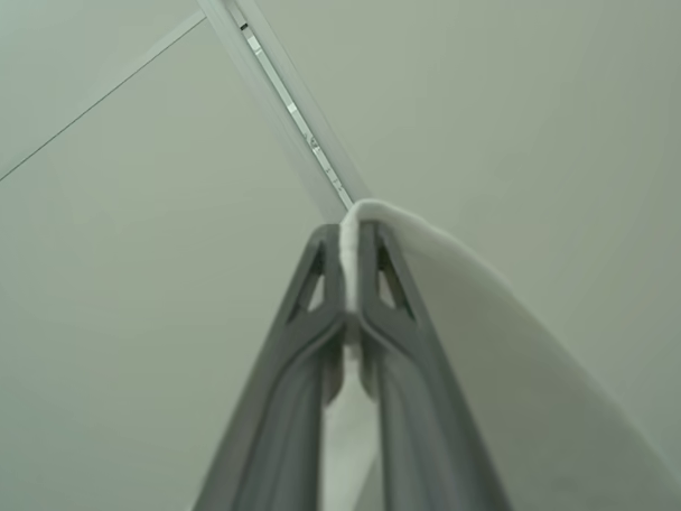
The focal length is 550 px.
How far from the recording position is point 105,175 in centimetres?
92.1

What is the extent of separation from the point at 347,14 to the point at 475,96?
236 millimetres

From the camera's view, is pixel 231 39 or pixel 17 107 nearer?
pixel 231 39

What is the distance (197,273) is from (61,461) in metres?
0.441

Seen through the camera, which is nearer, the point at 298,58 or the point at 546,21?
the point at 546,21

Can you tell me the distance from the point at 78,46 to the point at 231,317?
52.9cm

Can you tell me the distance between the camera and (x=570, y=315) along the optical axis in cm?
78.1

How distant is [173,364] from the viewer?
933 millimetres

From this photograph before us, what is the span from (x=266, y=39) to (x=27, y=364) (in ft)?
2.365

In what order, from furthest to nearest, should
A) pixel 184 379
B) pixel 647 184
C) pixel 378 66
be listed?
pixel 184 379
pixel 378 66
pixel 647 184

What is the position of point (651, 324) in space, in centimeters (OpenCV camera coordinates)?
(41.7, 9.2, 75.5)

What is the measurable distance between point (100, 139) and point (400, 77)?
51.7cm

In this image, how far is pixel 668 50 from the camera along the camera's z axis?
708mm

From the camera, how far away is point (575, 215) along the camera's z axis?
0.765m

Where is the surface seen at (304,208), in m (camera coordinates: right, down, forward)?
(-0.058, -0.072, 0.852)

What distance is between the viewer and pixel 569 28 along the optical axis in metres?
0.736

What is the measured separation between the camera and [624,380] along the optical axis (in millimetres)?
770

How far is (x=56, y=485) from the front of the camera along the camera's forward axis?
1.015m

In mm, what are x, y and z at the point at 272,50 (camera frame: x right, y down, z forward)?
(-108, -322, 838)

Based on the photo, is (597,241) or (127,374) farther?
(127,374)

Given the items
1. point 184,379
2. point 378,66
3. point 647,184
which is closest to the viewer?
point 647,184

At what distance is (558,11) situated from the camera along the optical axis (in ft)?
2.419

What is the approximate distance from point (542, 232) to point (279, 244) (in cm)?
39.1
